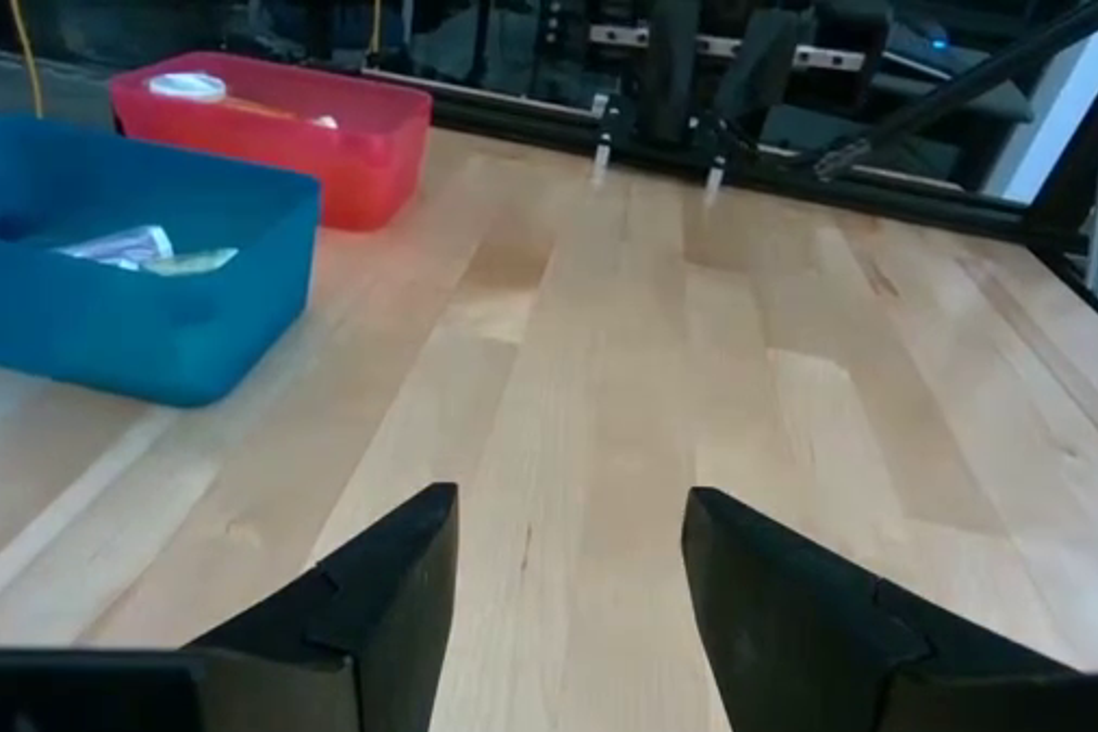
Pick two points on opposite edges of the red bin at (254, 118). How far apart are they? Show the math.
Physical size ≈ 19.8 cm
Edge pixels: (113, 108), (420, 167)
Size in pixels = sqrt((420 - 113)^2 + (167 - 108)^2) = 313 px
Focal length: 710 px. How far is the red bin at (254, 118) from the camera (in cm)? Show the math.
Distance from the camera = focal length * physical size / size in pixels = 710 * 19.8 / 313 = 44.9 cm
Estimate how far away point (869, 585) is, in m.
0.073
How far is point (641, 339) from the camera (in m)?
0.406
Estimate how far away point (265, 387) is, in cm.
32.1
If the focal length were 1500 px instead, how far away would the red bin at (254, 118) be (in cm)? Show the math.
Distance from the camera = focal length * physical size / size in pixels = 1500 * 19.8 / 313 = 94.9 cm
